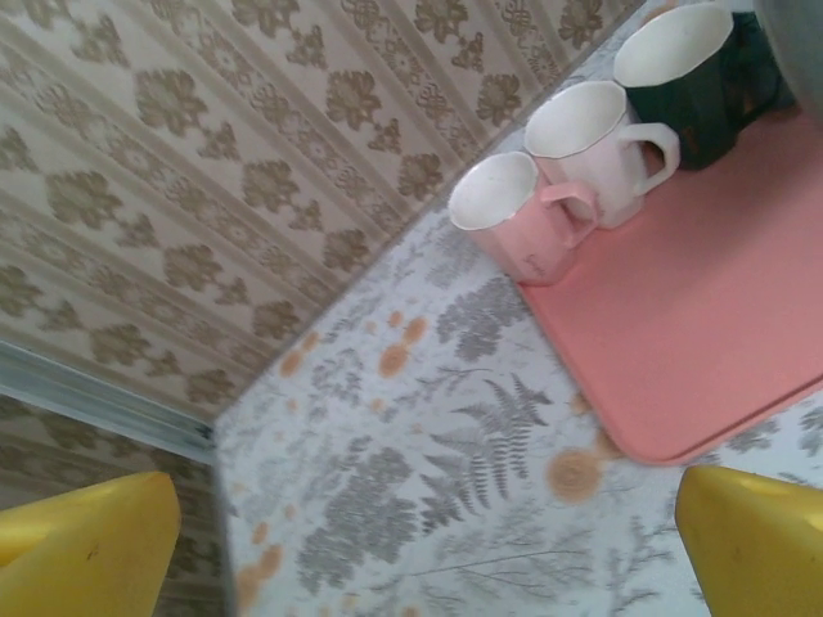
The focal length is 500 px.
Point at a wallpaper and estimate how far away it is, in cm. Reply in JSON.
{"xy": [212, 160], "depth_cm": 55.9}
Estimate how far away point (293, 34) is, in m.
0.52
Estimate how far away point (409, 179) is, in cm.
66.3
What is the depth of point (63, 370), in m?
0.62
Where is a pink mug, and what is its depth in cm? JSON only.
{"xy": [518, 243], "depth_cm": 40.8}
